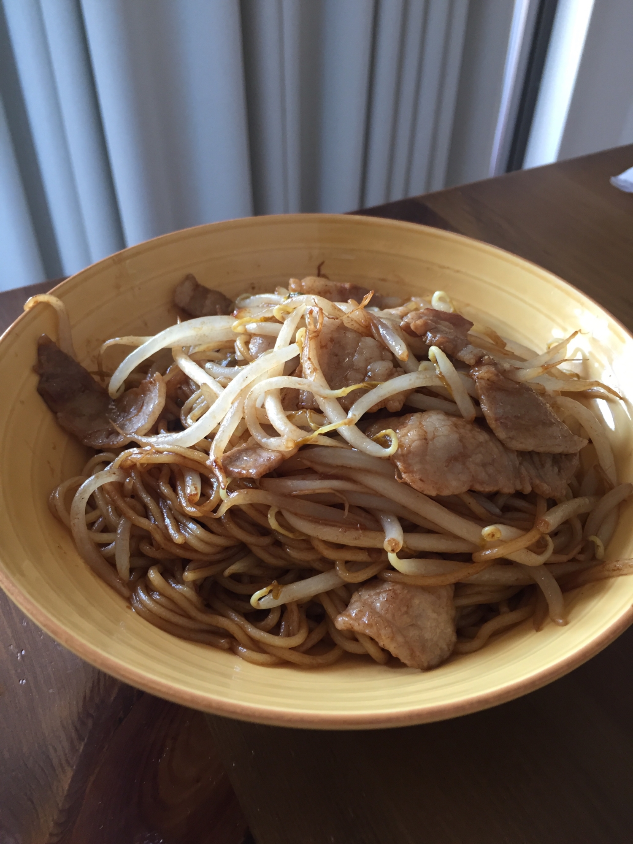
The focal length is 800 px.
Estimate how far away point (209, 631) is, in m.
0.278
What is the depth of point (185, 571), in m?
0.290
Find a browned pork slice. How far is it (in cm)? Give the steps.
Position in the image: (469, 459)
Opposite edges: (368, 435), (569, 479)
Apparent span = sqrt((569 - 368)^2 + (479 - 435)^2) = 206 px
Real span: about 7.0 cm
Depth = focal length * real span / apparent span = 800 * 7.0 / 206 = 27.2 cm
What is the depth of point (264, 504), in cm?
28.6
